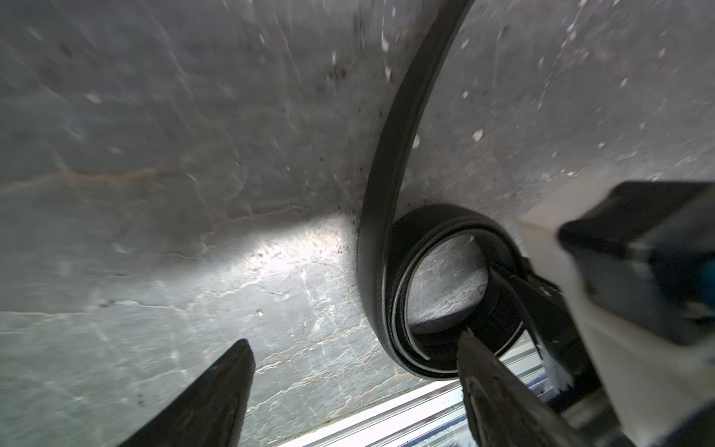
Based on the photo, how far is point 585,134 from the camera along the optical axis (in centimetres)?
20.5

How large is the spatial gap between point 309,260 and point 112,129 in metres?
0.101

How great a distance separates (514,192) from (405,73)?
0.124 m

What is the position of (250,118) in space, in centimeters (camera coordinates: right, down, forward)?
(-4.9, -4.2, 11.6)

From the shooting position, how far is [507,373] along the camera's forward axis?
69 millimetres

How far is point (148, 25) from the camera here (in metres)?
0.096

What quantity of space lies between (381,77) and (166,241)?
0.131m

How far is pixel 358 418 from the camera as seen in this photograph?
198 millimetres

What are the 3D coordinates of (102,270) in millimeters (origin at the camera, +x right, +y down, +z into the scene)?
(-113, 23, 112)

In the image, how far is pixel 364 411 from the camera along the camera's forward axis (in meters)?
0.198

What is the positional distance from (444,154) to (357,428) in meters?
0.208

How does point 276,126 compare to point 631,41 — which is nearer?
point 276,126

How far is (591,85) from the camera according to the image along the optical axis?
19.2 centimetres

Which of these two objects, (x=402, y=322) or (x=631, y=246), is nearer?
(x=631, y=246)

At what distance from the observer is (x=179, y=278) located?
0.124 m

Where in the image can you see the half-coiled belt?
(386, 175)

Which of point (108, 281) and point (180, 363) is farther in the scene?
point (180, 363)

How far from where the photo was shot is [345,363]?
6.99 inches
